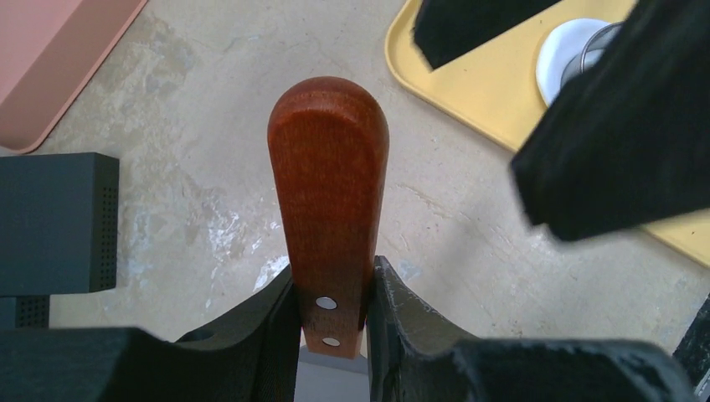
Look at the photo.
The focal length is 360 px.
Query: The wooden roller at (x=329, y=136) or the yellow tray at (x=481, y=88): which one is farther away from the camera?
A: the wooden roller B: the yellow tray
Result: B
Query: Width of the wooden roller at (x=329, y=136) please.
A: 3.9 cm B: 2.4 cm
Result: B
Query: I'd like to know the distance between the wooden roller at (x=329, y=136) and the yellow tray at (x=481, y=88).
A: 22.7 cm B: 40.9 cm C: 73.6 cm
Result: A
